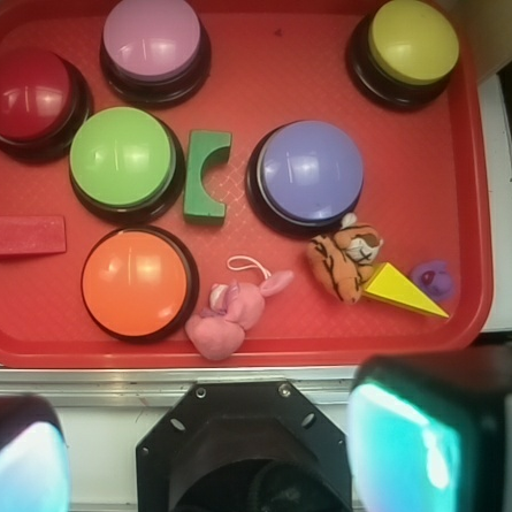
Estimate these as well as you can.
Question: Where in the image can you see an orange button?
Answer: (135, 282)

Question: Where in the image do you see any toy, and how far from the camera (in mm)?
Answer: (227, 316), 249 millimeters

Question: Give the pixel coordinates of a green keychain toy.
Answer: not in frame

